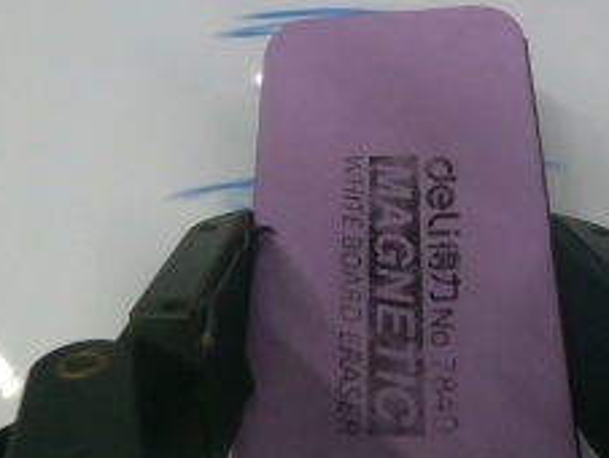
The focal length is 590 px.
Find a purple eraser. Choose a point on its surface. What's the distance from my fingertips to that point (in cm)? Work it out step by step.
Where the fingertips would meet: at (384, 262), depth ≈ 11.2 cm
Purple eraser: at (405, 451), depth ≈ 7.7 cm
Forward = object depth - fingertip depth = 7.7 - 11.2 = -3.5 cm
Right of the fingertips ≈ 0.0 cm
Down from the fingertips ≈ 2.3 cm
Distance = √(forward² + right² + down²) = √((-3.5)² + 0.0² + 2.3²) = 4.2 cm
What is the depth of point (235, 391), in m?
0.079
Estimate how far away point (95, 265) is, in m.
0.134
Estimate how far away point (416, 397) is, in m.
0.079
